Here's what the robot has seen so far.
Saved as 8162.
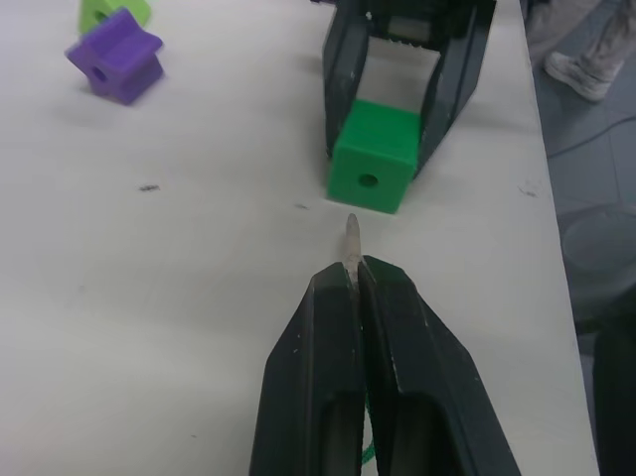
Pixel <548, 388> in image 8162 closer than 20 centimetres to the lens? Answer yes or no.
yes

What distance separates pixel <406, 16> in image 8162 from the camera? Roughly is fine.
Estimated at 16 centimetres.

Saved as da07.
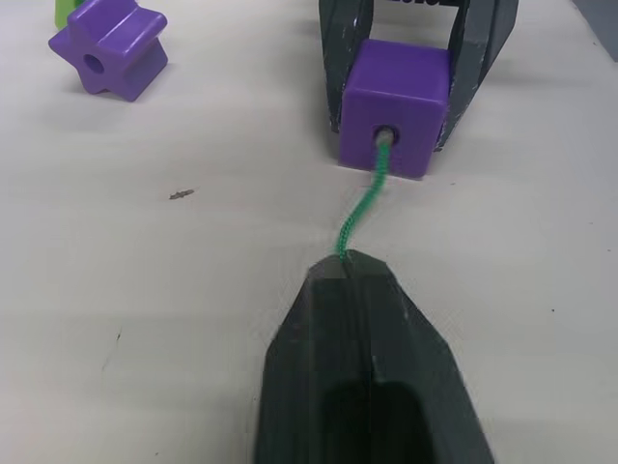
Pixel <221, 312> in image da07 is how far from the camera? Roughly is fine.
Looks like 10 centimetres.

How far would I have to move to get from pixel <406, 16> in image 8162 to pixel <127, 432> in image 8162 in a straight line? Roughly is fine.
Looks like 18 centimetres.

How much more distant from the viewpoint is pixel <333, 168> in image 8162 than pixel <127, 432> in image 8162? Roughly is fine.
Roughly 4 centimetres farther from the camera.

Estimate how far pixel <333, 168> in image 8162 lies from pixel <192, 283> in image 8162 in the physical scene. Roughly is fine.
About 6 centimetres.

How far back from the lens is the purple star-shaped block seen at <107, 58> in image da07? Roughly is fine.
13 centimetres or so.

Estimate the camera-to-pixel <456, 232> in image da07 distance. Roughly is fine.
Roughly 11 centimetres.

